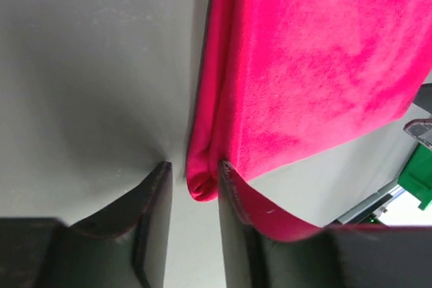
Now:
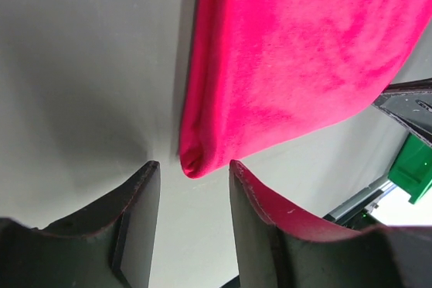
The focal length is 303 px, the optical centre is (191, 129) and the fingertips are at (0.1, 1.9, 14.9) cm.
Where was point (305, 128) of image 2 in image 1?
[313, 150]
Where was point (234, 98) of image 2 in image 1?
[239, 126]
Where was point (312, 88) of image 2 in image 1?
[321, 114]
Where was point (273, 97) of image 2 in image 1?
[280, 124]
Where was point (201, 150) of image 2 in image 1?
[209, 174]
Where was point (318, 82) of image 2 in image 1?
[328, 108]
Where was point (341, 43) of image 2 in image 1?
[351, 68]
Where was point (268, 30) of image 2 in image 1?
[276, 63]
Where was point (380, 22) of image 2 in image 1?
[392, 45]
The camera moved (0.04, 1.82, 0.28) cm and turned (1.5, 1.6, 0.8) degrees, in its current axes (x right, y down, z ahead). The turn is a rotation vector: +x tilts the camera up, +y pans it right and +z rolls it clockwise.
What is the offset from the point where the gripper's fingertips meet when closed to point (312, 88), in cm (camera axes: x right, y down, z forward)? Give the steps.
In image 1: (321, 114)
Lens distortion: small
Without the rotation = (321, 114) rotated by (-1.5, -1.6, -0.8) degrees = (311, 120)
Disparity in y = 120 - 88 = 32 px
Pixels from centre = 120 - 129 = -9 px
Depth = (focal length · move down - pixels from centre · move ahead) / disparity = (303 · 1.82 - (-9) · 0.28) / 32 = (551.46 - (-2.52)) / 32 = 553.98 / 32 = 17.3 cm
Right of the camera = (x - centre x) · depth / focal length = (312 - 191) · 17.3 / 303 = 6.9 cm
Down from the camera = (y - centre y) · depth / focal length = (88 - 129) · 17.3 / 303 = -2.3 cm
Offset = (right, down, depth) - fingertips = (6.9, -2.3, 17.3) - (0.1, 1.9, 14.9) = (6.8, -4.2, 2.4) cm
Between the fingers? no
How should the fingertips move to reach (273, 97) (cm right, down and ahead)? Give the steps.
In image 1: (280, 124)
Lens distortion: small
Without the rotation = (280, 124) rotated by (-1.5, -1.6, -0.8) degrees = (271, 131)
Disparity in y = 131 - 97 = 34 px
Pixels from centre = 131 - 129 = 2 px
Depth = (focal length · move down - pixels from centre · move ahead) / disparity = (303 · 1.82 - 2 · 0.28) / 34 = (551.46 - 0.56) / 34 = 550.9 / 34 = 16.2 cm
Right of the camera = (x - centre x) · depth / focal length = (273 - 191) · 16.2 / 303 = 4.4 cm
Down from the camera = (y - centre y) · depth / focal length = (97 - 129) · 16.2 / 303 = -1.7 cm
Offset = (right, down, depth) - fingertips = (4.4, -1.7, 16.2) - (0.1, 1.9, 14.9) = (4.3, -3.6, 1.3) cm
Between the fingers? no
